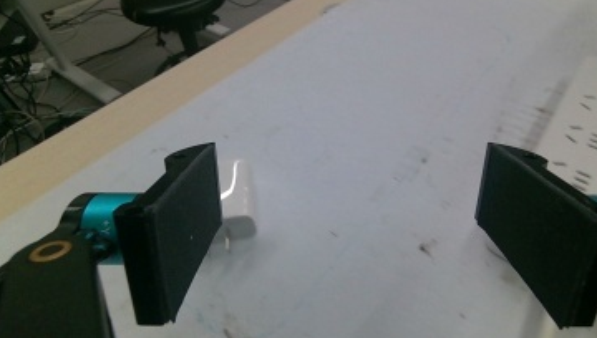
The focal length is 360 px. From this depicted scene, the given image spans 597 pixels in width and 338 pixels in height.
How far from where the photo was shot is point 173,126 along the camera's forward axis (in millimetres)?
315

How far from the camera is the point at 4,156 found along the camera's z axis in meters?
1.391

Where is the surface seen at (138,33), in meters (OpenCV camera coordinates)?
(-0.913, -0.775, 2.070)

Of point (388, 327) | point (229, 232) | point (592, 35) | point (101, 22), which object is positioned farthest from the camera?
point (101, 22)

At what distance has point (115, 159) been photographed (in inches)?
11.44

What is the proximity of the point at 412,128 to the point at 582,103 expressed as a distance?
0.126m

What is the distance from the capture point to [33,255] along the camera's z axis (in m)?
0.064

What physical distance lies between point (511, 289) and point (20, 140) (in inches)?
68.79

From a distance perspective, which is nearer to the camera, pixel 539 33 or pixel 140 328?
pixel 140 328

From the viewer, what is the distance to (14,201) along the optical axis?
283mm

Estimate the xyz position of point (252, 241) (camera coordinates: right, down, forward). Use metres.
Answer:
(-0.029, 0.046, 0.231)

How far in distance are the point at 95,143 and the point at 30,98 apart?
1.676 metres

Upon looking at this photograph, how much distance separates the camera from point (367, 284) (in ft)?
0.677

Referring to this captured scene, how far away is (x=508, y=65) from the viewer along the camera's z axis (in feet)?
1.156

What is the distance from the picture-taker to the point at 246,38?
0.441m

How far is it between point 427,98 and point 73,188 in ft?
0.985

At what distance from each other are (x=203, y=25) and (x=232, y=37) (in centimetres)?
81.5

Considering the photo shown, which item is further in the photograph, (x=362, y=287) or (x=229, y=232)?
(x=229, y=232)

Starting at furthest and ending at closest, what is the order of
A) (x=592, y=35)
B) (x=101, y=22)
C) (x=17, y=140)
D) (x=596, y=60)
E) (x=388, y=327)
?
(x=101, y=22), (x=17, y=140), (x=592, y=35), (x=596, y=60), (x=388, y=327)

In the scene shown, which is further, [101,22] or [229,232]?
[101,22]

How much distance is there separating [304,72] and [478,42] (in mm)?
199

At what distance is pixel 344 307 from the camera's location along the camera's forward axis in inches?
7.81

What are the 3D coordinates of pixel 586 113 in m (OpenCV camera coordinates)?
(0.210, -0.041, 0.249)
